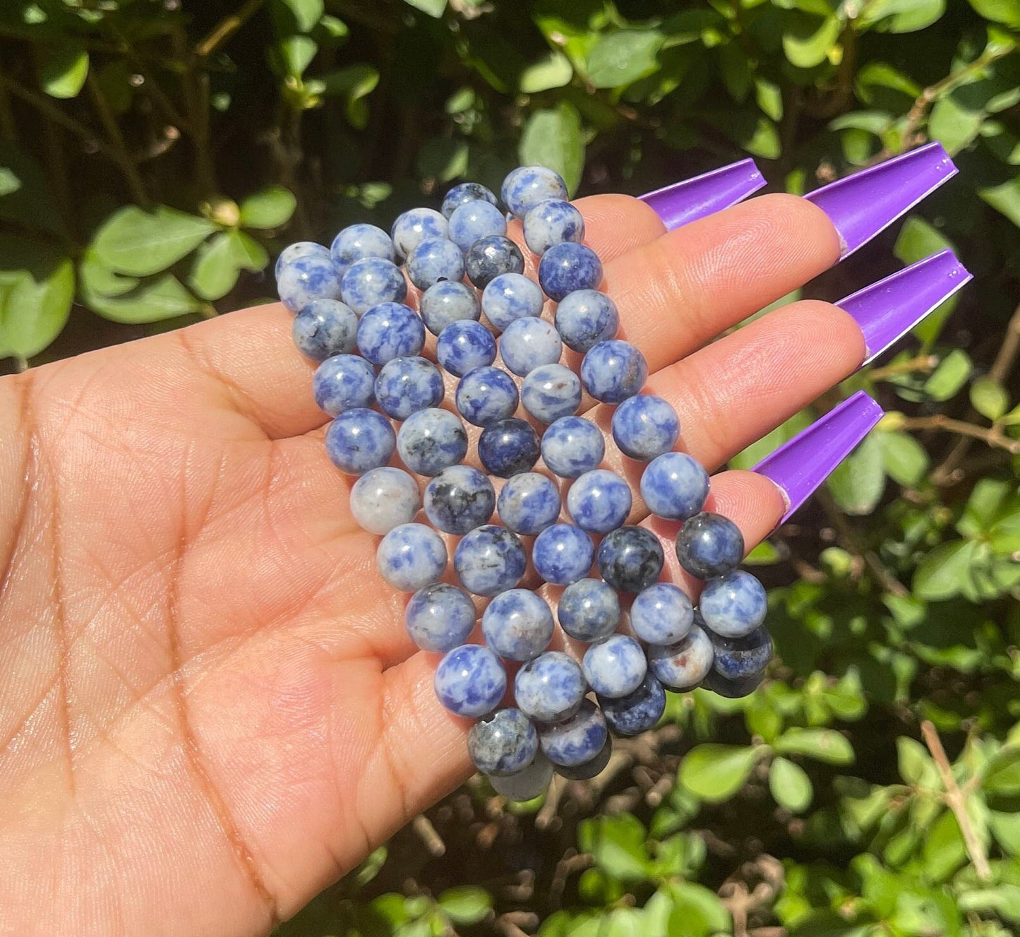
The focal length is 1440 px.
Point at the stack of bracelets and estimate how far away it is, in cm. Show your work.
Pixel: (526, 498)
Endpoints: (399, 217), (634, 733)
Apparent span = sqrt((634 - 399)**2 + (733 - 217)**2) = 567 px
Physical span ~ 7.0 cm
Distance = focal length * physical span / apparent span = 1440 * 7.0 / 567 = 17.8 cm
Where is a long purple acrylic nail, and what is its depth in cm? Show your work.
Pixel: (882, 194)
Endpoints: (832, 220), (949, 157)
Apparent span = sqrt((949 - 832)**2 + (220 - 157)**2) = 133 px
Physical span ~ 1.7 cm
Distance = focal length * physical span / apparent span = 1440 * 1.7 / 133 = 18.4 cm
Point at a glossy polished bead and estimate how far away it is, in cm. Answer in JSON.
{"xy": [490, 559], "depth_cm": 17.2}
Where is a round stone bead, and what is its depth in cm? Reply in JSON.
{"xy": [503, 742], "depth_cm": 16.6}
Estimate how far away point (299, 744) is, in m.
0.17
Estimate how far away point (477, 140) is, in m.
0.21
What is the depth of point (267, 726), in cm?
17.4
